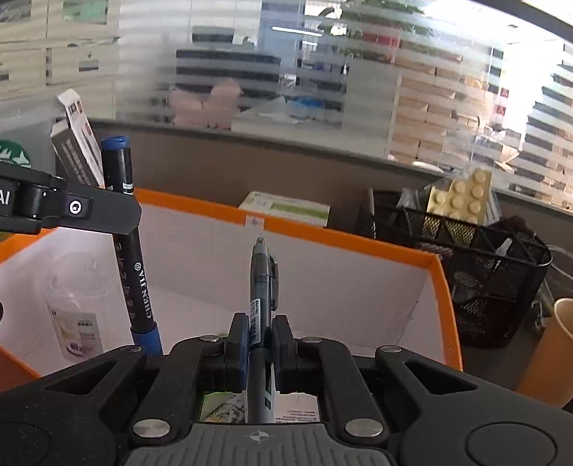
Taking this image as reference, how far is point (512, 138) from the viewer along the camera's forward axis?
34.0 cm

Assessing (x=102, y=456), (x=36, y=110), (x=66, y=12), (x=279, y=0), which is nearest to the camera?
(x=102, y=456)

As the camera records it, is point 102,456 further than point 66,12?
No

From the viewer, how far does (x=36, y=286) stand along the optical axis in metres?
0.231

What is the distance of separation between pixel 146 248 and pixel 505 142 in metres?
0.397

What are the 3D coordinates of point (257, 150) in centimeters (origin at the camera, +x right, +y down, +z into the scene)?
(-3.1, -9.2, 39.7)

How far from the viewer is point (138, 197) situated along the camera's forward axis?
0.298 meters

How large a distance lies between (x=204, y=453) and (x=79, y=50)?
511 mm

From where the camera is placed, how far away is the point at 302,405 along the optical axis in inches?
8.27

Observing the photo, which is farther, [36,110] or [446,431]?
[36,110]

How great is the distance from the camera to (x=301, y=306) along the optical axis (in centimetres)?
30.2

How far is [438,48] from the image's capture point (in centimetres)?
32.0

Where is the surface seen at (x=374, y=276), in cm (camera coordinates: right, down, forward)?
(6.8, 3.3, 27.1)

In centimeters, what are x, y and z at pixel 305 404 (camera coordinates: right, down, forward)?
(1.4, 10.8, 21.1)

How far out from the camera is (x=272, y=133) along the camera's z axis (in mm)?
394

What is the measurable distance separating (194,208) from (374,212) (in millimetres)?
161

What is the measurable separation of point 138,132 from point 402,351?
418 mm

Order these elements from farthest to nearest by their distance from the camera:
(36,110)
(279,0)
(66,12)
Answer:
1. (66,12)
2. (279,0)
3. (36,110)

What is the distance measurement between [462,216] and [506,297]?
0.340 feet

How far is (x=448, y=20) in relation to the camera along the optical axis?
30.4 centimetres

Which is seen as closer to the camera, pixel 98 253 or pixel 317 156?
pixel 98 253

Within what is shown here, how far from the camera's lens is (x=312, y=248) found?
0.276m

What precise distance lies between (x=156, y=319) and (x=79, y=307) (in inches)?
4.43
